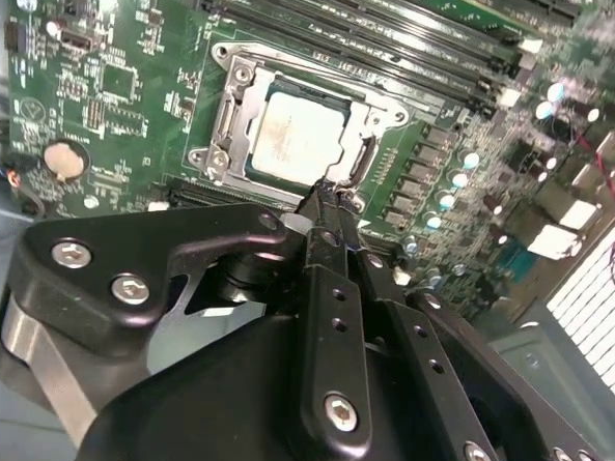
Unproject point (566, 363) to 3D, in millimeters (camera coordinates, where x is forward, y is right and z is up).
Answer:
(211, 133, -68)

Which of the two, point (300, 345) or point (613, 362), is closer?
point (300, 345)

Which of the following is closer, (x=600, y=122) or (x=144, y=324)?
(x=144, y=324)

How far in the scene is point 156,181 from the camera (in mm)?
228

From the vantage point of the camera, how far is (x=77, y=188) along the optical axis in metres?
0.228

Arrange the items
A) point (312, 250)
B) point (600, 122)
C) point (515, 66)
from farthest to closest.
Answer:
point (600, 122) → point (515, 66) → point (312, 250)

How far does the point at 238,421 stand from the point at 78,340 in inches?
1.17

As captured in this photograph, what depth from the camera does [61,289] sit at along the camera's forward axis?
0.063 metres

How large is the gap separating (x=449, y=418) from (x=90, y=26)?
0.212 metres

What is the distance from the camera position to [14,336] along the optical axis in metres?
0.070

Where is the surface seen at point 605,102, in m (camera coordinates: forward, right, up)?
(0.214, 0.153, 0.066)

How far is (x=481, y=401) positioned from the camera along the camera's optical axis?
96 mm

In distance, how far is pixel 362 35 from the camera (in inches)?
7.53

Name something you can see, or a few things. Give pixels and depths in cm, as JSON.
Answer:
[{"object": "thin locking lever", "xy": [362, 161], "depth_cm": 22.3}, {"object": "cpu cover", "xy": [382, 115], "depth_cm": 20.9}]

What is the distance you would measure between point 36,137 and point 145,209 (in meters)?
0.066

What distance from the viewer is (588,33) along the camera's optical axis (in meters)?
0.197

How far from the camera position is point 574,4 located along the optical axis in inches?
7.14

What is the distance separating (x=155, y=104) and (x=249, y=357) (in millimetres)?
172
